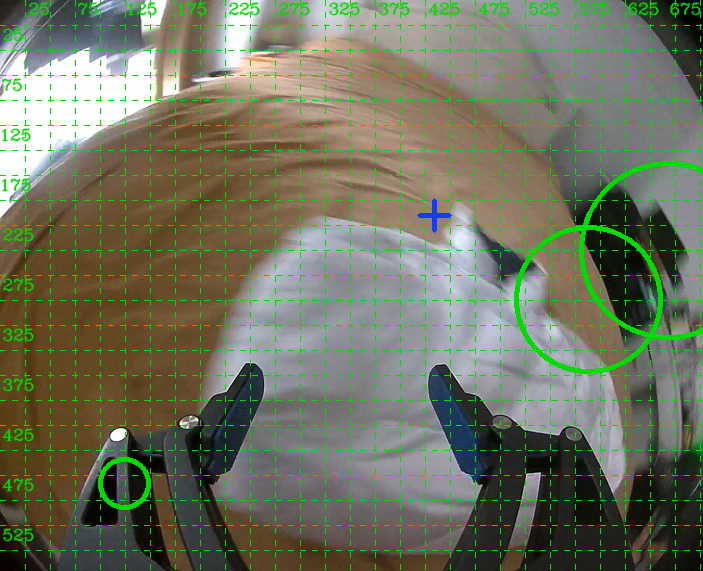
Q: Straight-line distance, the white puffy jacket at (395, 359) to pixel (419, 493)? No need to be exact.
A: approximately 12 centimeters
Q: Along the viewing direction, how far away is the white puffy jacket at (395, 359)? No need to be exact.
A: approximately 23 centimeters
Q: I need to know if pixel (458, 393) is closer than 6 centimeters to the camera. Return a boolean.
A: false
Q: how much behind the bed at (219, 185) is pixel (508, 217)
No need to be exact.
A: approximately 23 centimeters
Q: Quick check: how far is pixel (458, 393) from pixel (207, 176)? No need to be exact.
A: approximately 37 centimeters
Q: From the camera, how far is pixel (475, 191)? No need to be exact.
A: approximately 54 centimeters
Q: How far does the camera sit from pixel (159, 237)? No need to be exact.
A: approximately 24 centimeters
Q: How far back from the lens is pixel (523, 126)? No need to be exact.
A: approximately 121 centimeters
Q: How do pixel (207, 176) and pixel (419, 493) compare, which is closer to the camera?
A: pixel (419, 493)
